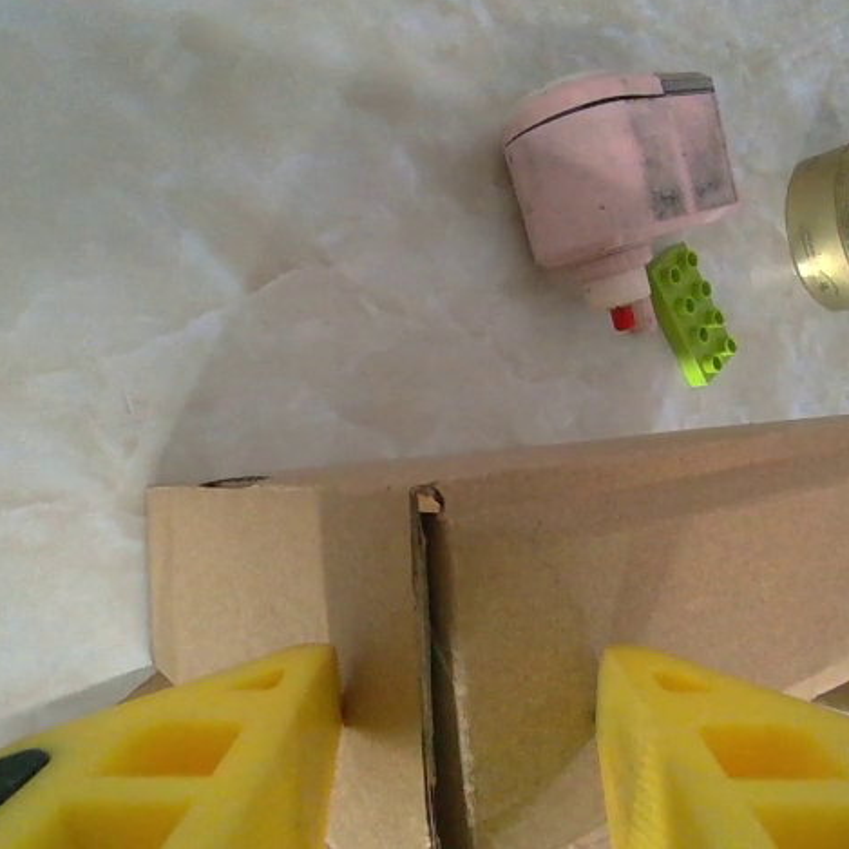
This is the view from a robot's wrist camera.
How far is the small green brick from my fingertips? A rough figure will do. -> The small green brick sits 28 cm from the gripper's fingertips.
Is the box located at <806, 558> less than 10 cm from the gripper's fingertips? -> yes
